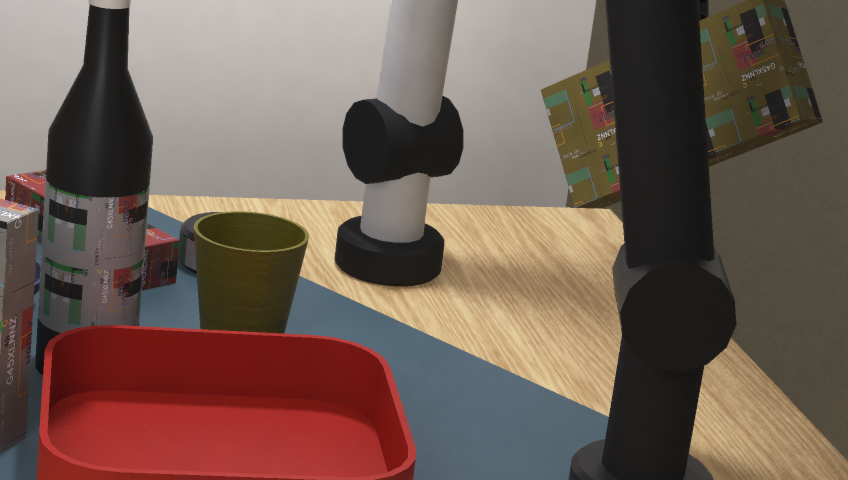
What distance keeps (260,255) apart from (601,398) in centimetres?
29.4

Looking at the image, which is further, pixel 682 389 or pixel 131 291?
pixel 131 291

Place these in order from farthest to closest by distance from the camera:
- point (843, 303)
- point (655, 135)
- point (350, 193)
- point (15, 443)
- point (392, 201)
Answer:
point (843, 303)
point (350, 193)
point (392, 201)
point (15, 443)
point (655, 135)

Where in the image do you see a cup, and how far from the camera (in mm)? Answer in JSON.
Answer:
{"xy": [247, 275], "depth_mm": 1567}

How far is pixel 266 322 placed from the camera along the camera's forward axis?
62.71 inches

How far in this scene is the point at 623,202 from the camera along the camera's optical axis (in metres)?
1.35

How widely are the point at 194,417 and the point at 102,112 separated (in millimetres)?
231

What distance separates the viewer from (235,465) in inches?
56.05

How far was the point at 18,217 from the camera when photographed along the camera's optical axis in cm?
135.4

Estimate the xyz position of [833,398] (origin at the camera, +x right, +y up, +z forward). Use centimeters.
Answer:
(65.2, -25.2, 325.5)

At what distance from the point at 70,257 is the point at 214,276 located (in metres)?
0.13

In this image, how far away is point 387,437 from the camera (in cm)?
145.2

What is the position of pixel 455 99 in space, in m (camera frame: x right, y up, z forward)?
(0.033, 0.149, 2.160)

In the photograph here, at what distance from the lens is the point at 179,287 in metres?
1.73

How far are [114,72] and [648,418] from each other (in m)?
0.45

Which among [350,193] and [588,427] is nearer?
[588,427]

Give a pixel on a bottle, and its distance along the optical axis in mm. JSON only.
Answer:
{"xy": [95, 190], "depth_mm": 1471}

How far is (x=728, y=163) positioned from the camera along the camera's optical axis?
14.503ft

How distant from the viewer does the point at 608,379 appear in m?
1.65
